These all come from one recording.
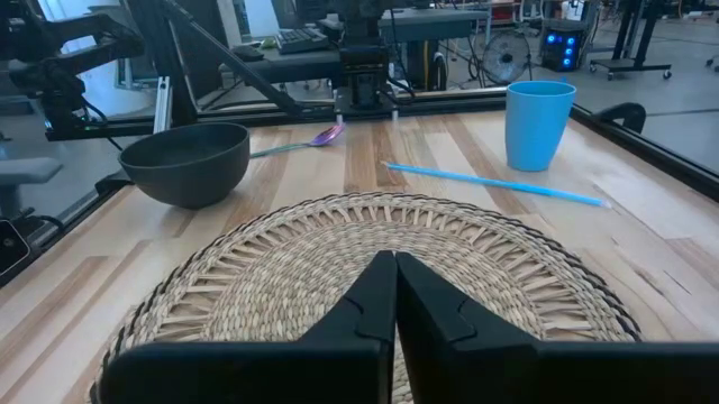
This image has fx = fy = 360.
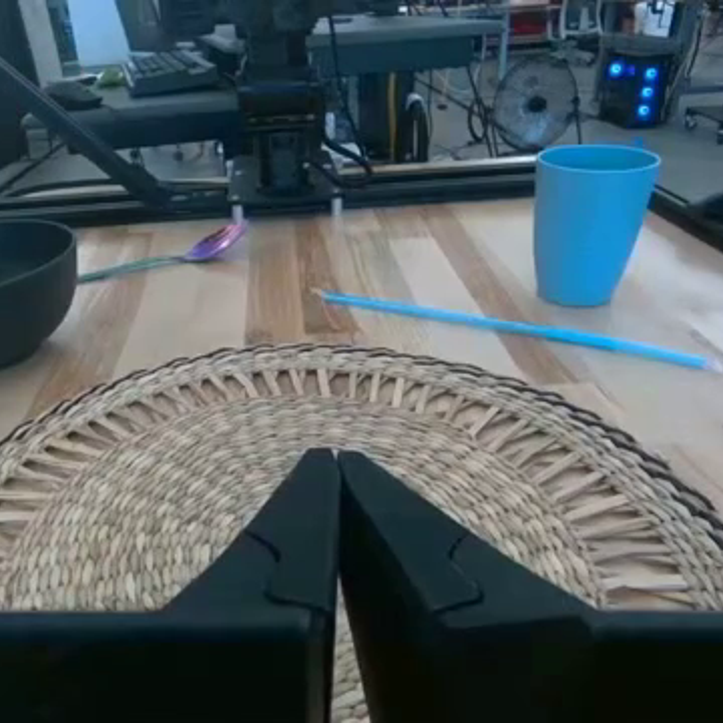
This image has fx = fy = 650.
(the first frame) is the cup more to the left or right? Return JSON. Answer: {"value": "right"}
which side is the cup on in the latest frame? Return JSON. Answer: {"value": "right"}
